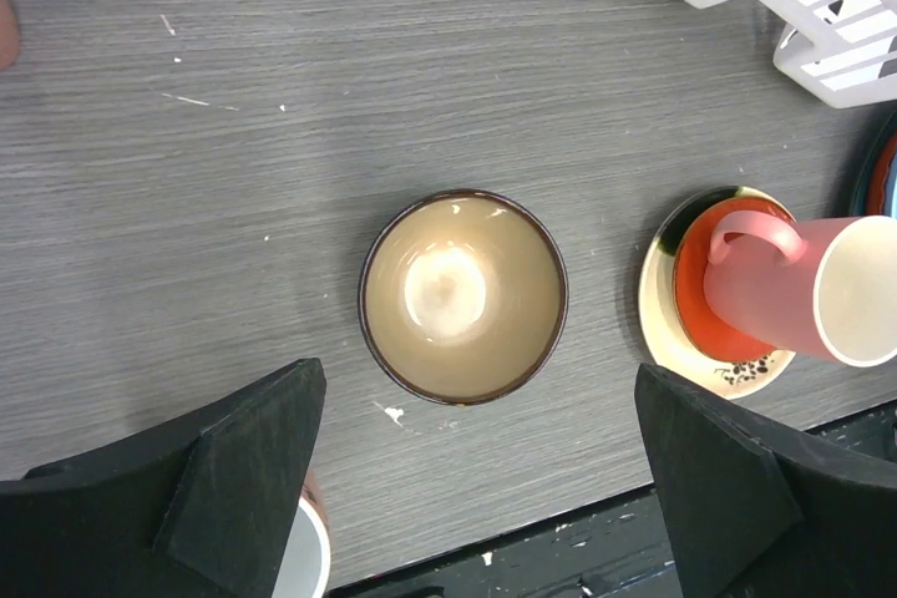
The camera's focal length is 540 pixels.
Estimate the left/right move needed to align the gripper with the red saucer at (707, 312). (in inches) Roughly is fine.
6in to the right
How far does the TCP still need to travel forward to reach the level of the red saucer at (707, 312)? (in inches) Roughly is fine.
6in
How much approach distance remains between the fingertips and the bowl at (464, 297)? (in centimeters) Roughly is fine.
13cm
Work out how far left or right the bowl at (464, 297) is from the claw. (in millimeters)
11mm to the left
